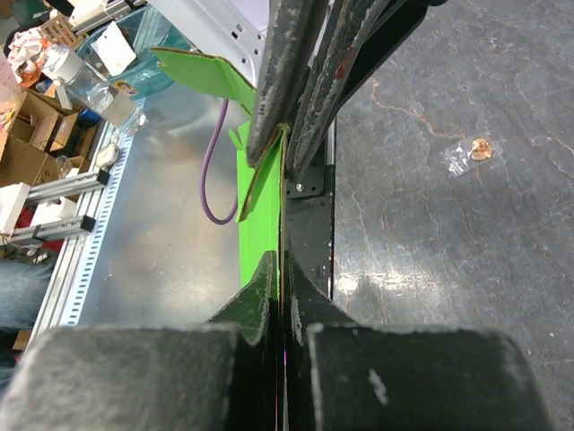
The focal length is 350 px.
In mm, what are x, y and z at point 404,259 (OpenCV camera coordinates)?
(141, 52, 415)

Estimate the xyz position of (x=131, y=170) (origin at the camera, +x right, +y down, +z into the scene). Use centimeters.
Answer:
(-32.1, -9.6, 72.8)

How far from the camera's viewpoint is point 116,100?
28.83 inches

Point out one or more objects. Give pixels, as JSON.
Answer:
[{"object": "green cardboard", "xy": [260, 224]}]

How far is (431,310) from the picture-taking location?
380 millimetres

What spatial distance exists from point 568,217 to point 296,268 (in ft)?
1.23

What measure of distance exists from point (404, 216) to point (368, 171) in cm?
8.5

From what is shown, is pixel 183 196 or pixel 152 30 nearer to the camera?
pixel 183 196

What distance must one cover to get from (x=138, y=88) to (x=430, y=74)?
626 millimetres

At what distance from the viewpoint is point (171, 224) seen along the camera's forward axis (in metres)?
0.61

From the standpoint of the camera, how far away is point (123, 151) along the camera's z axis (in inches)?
30.32

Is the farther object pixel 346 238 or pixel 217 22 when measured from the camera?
pixel 346 238

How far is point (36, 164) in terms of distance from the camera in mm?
2037

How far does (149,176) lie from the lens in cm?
69.4

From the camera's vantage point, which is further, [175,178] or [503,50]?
[175,178]

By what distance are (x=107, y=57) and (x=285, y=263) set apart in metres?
1.00

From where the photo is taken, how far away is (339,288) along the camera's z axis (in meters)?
0.44

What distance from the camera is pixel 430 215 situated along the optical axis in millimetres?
422
